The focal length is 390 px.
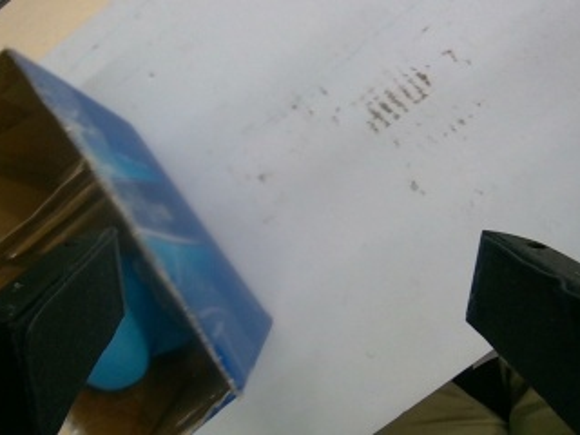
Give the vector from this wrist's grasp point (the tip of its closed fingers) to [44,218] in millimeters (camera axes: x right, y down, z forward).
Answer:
(-157, -7, 124)

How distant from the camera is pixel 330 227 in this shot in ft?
1.249

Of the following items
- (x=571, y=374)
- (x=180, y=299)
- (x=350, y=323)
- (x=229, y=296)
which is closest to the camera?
(x=571, y=374)

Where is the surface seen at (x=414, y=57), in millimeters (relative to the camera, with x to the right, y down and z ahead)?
(118, -153, 386)

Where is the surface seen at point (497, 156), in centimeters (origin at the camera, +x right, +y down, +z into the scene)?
(19.2, -5.6, 38.2)

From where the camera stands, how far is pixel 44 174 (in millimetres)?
360

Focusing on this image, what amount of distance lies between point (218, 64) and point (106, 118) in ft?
0.433

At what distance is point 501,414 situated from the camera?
0.565 metres

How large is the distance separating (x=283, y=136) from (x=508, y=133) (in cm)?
20.9

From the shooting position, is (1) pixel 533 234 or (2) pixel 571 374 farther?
(1) pixel 533 234

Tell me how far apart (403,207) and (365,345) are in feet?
0.441

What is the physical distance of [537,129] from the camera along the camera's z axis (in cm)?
38.2

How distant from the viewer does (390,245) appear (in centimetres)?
37.9

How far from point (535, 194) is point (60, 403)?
41.4cm

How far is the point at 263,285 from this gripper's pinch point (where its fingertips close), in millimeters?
273

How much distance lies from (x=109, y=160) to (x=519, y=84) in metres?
0.368

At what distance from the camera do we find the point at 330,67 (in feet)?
1.270

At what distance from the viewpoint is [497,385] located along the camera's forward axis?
0.584 metres

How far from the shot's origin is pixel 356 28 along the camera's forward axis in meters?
0.388

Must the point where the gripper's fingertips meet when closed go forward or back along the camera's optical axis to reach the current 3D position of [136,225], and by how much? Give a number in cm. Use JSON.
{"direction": "forward", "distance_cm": 10.2}

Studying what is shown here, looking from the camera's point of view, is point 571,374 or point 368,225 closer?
point 571,374

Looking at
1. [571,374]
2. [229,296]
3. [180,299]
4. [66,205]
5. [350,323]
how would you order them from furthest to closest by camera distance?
[350,323], [229,296], [66,205], [180,299], [571,374]

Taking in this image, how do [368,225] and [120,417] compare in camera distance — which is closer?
[120,417]

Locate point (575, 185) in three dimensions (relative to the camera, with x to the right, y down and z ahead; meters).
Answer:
(0.259, -0.029, 0.380)

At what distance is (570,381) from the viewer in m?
0.072

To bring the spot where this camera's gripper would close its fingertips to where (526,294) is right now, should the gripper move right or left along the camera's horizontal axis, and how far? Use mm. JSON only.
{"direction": "right", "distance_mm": 46}
